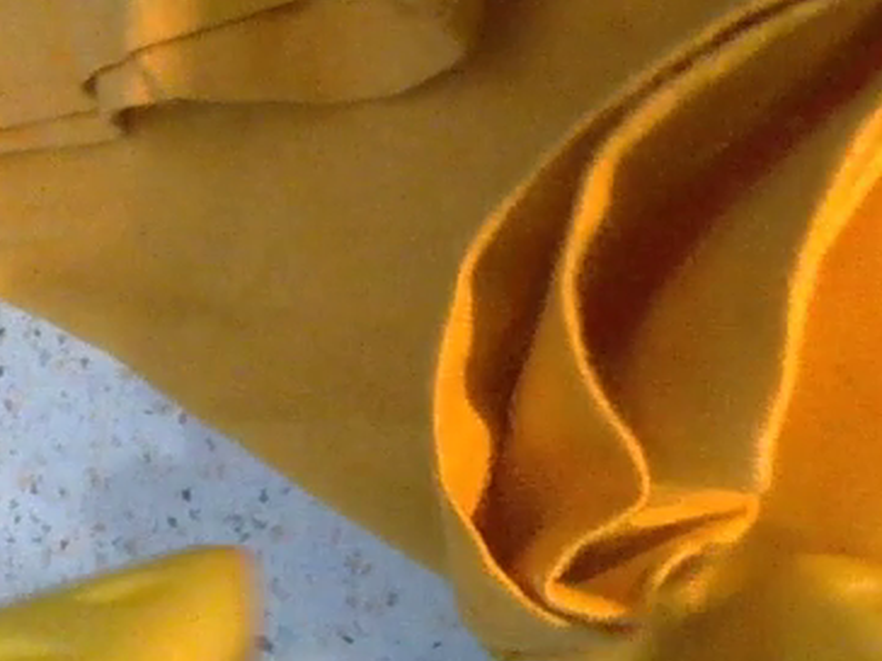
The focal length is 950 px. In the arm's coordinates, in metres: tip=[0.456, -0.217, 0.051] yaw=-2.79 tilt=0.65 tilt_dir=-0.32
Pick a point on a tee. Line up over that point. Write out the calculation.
Tee: pixel (204, 240)
Spot straight below the gripper: (533, 590)
Error right in the picture ≈ -0.070 m
Error up in the picture ≈ 0.033 m
Picture right, in the arm's axes = (cos(yaw), sin(yaw)) = (cos(-2.79), sin(-2.79)) = (-0.939, -0.344)
Picture up, in the arm's axes = (-sin(yaw), cos(yaw)) = (0.344, -0.939)
Move = error right × picture right + error up × picture up = -0.070 × (-0.939, -0.344) + 0.033 × (0.344, -0.939) = (0.077, -0.007) m
Goal = tip + move = (0.456, -0.217) + (0.077, -0.007) = (0.533, -0.224) m
Length of the move = √(0.077² + (-0.007)²) = 0.077 m
Lined up before the move (within 0.02 m)? 0.077 ≥ 0.02, so no
